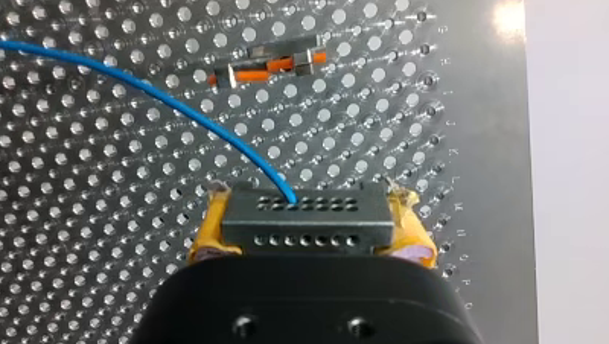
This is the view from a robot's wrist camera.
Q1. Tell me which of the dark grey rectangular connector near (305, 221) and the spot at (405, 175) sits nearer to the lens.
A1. The dark grey rectangular connector near (305, 221).

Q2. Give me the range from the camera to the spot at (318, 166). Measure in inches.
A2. 13.1 inches.

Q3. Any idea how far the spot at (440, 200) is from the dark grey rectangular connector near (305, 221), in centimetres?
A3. 24.3 centimetres.

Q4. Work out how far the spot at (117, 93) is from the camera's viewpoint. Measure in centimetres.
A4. 33.2 centimetres.

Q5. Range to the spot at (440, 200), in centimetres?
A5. 33.5 centimetres.

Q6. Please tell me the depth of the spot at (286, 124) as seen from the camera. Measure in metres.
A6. 0.327 metres.

